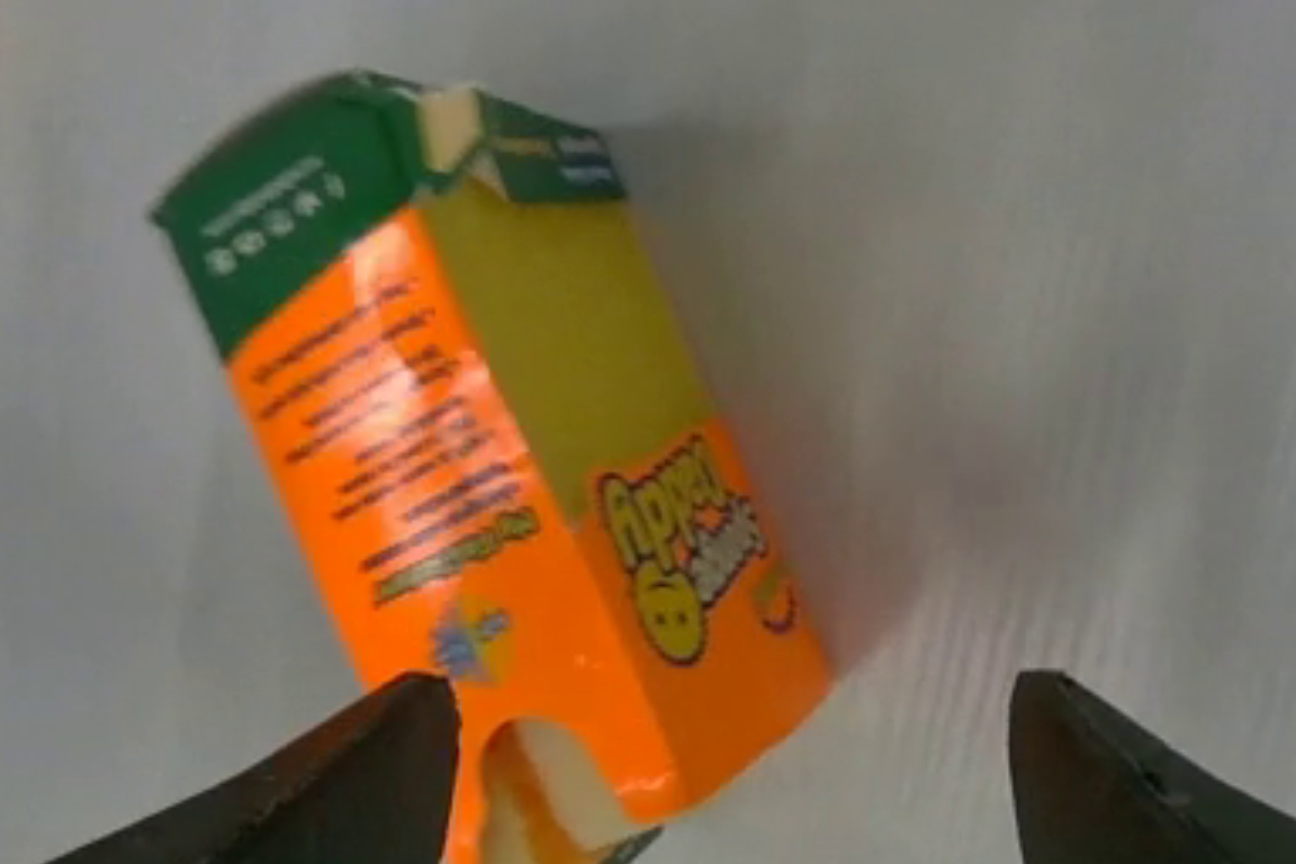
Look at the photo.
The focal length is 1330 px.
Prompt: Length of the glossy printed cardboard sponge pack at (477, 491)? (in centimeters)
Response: 11.5

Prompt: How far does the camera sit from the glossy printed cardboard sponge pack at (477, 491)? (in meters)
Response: 0.187

